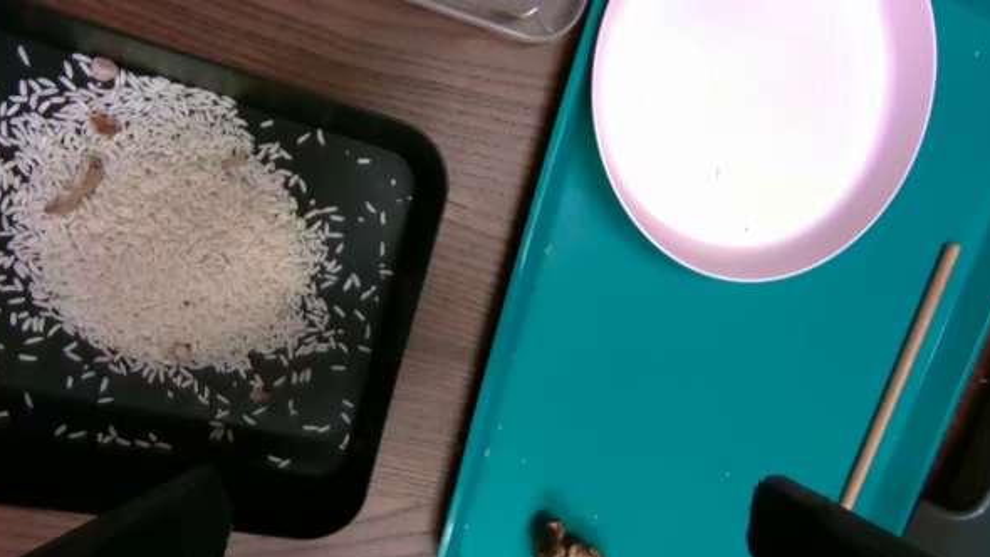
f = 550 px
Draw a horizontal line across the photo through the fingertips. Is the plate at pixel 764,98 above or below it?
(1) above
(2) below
1

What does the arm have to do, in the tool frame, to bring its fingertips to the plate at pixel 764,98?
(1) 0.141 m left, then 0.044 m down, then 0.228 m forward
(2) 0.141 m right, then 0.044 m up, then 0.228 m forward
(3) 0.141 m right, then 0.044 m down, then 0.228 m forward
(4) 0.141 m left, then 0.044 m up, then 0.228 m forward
2

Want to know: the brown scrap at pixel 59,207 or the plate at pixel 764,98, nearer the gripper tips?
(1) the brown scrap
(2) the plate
1

